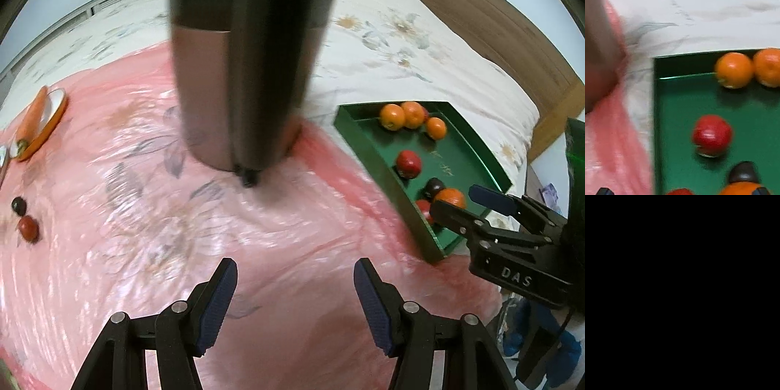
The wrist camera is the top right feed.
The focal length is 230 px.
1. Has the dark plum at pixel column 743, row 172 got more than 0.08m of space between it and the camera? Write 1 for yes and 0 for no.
1
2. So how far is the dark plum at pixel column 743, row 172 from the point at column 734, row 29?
0.228m
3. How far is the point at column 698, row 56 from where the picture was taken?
0.261m
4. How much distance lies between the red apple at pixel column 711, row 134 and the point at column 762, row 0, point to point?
0.317m
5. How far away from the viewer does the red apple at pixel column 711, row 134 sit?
0.184m
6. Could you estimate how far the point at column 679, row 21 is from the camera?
0.342m
